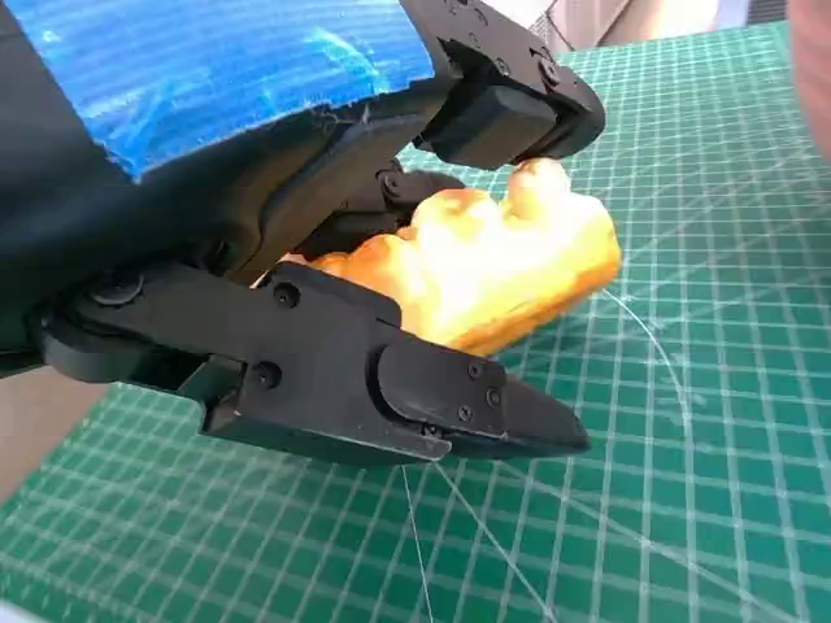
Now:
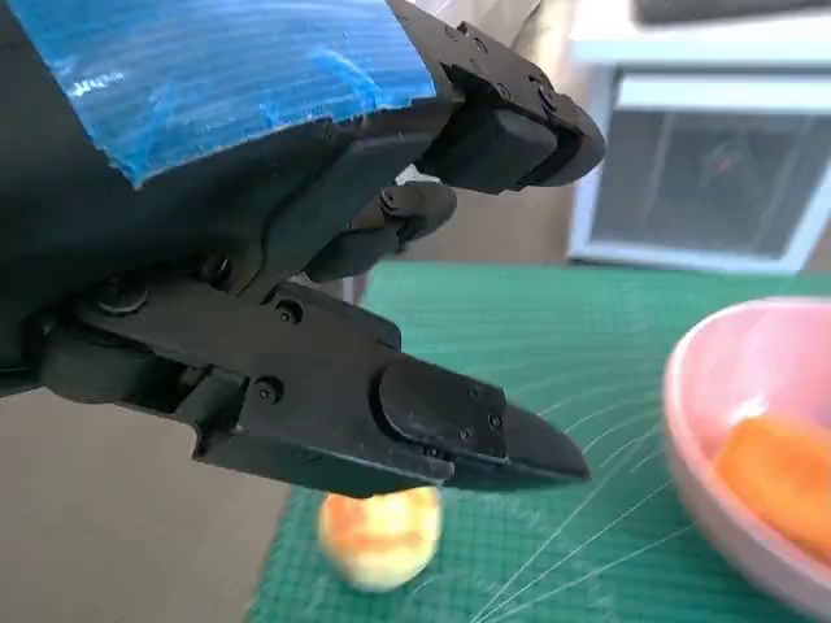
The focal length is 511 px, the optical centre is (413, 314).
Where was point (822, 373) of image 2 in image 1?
out of view
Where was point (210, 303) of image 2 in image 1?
on the gripper
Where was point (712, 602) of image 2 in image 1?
out of view
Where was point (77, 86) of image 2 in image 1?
moved
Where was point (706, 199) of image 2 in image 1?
out of view
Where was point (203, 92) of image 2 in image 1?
moved
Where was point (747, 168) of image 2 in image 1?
out of view
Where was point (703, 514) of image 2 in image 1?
out of view
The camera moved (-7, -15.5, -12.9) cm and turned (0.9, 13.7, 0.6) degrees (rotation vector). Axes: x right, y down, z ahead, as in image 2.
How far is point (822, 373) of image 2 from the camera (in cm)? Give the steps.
Match in image 1: out of view, so can't triangulate
Estimated depth ≈ 33.4 cm
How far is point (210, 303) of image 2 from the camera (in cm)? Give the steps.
Match in image 1: it moves with the camera, so can't triangulate
Estimated depth ≈ 6.9 cm
